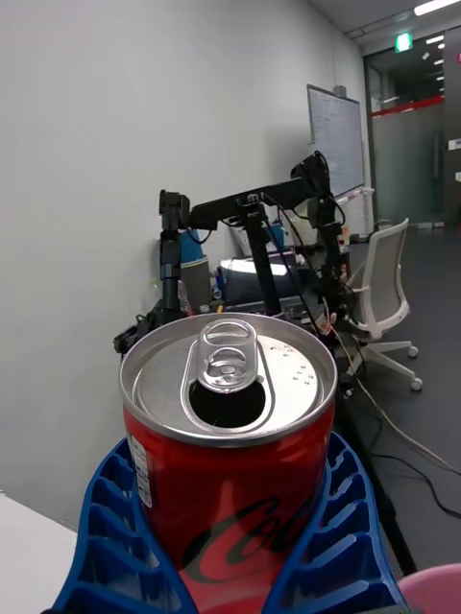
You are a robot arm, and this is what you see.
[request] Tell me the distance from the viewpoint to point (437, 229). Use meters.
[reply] 5.71 m
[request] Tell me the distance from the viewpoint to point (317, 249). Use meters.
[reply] 2.49 m
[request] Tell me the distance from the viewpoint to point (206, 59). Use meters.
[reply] 2.22 m
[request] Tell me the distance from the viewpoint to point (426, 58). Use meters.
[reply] 5.42 m
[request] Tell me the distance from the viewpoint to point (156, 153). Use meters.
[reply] 1.87 m
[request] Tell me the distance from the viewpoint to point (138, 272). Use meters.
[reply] 1.77 m
